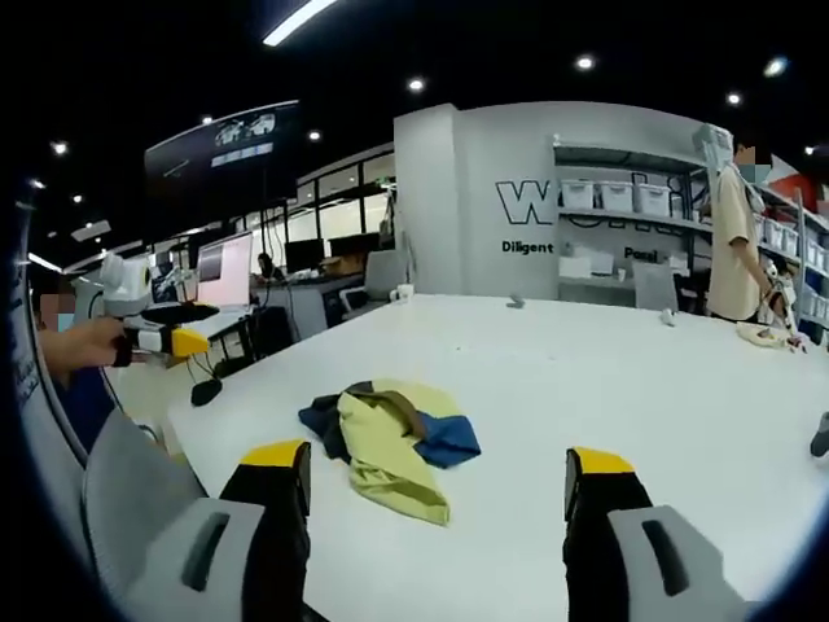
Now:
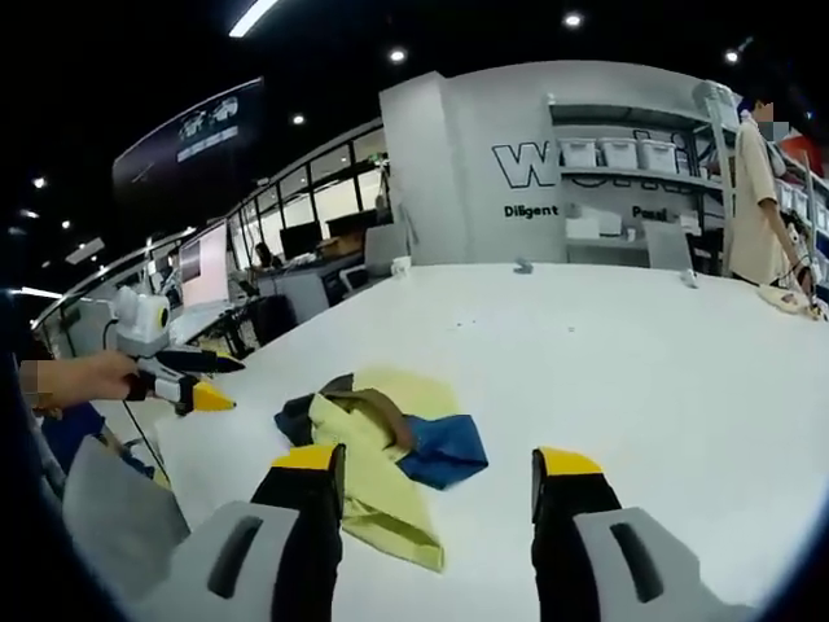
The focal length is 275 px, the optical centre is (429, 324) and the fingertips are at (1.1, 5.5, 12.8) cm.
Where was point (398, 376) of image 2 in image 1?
[409, 384]
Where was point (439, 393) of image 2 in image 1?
[443, 398]
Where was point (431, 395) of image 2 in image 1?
[437, 400]
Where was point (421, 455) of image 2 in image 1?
[429, 443]
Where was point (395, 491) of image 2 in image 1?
[413, 467]
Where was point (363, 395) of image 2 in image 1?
[385, 395]
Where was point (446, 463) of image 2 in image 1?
[447, 450]
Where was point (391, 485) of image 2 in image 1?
[410, 462]
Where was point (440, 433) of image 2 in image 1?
[443, 428]
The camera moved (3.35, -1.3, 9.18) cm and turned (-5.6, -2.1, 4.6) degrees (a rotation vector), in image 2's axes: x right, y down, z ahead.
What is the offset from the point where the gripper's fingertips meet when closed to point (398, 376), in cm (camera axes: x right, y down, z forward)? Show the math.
In image 1: (409, 384)
Lens distortion: small
Without the rotation = (409, 384) rotated by (5.6, 2.1, -4.6) degrees = (423, 357)
Shift in x = 423 - 398 = 25 px
Pixels from centre = 423 - 429 = -6 px
Depth = (focal length × move right - pixels from centre × move ahead) / shift = (275 × 3.35 - (-6) × 9.18) / 25 = (921.25 - (-55.08)) / 25 = 976.33 / 25 = 39.1 cm
Right of the camera ≈ -4.5 cm
Down from the camera ≈ 7.5 cm
From the fingertips = (right, down, depth) - fingertips = (-4.5, 7.5, 39.1) - (1.1, 5.5, 12.8) = (-5.6, 2.0, 26.3) cm
Between the fingers? no
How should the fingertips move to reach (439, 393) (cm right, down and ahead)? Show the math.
In image 1: (443, 398)
Lens distortion: too large to triangulate
Estimated depth ≈ 35.5 cm
Right of the camera ≈ 1.3 cm
Down from the camera ≈ 9.1 cm
From the fingertips = (right, down, depth) - fingertips = (1.3, 9.1, 35.5) - (1.1, 5.5, 12.8) = (0.2, 3.6, 22.7) cm
Between the fingers? no
